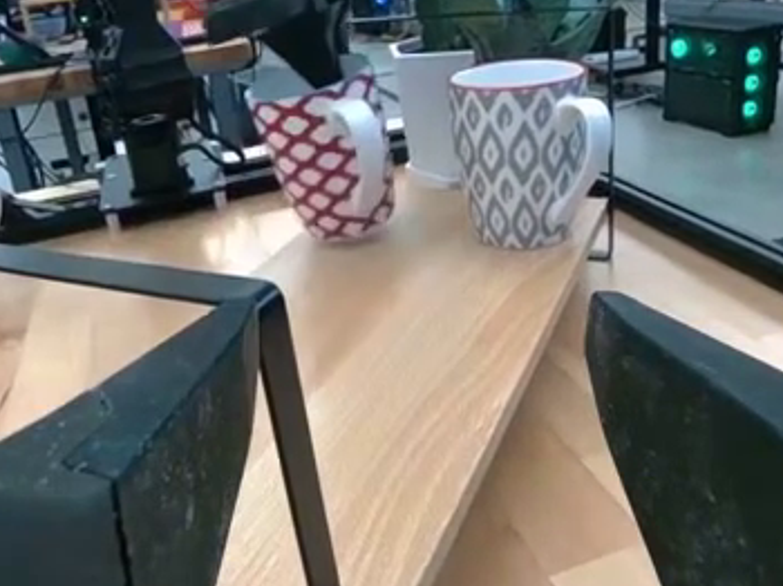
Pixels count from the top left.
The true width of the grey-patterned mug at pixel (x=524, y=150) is 8.6 cm.
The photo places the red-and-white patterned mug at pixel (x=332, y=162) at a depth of 47.4 cm.
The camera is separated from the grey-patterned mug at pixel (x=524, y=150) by 42.0 cm.
